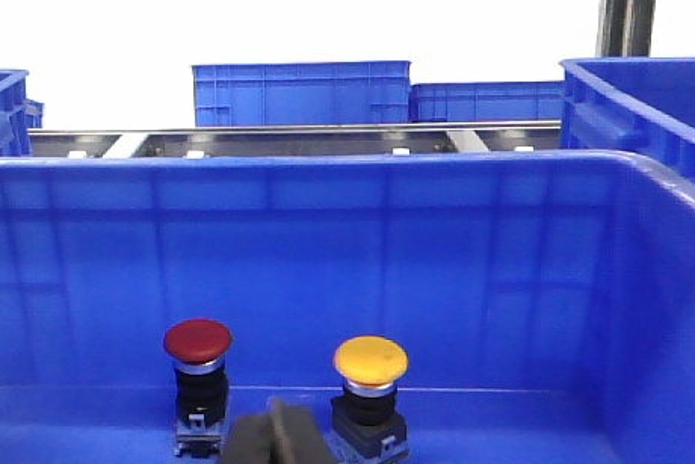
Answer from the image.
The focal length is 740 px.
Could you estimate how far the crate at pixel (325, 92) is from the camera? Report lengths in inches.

51.5

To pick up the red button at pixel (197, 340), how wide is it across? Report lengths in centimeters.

3.6

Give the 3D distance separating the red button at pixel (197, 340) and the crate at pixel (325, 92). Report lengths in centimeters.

97.9

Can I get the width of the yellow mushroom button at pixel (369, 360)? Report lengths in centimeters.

3.7

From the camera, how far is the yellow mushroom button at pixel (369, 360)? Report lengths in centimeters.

38.1

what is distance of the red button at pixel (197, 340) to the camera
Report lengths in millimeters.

403

